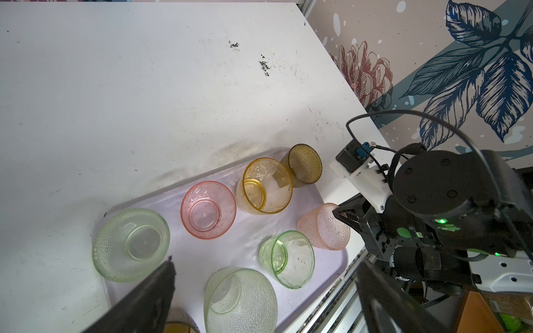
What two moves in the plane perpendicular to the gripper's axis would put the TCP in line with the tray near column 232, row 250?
left 2.1 inches, down 7.2 inches
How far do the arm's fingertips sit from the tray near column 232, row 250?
9.9 inches
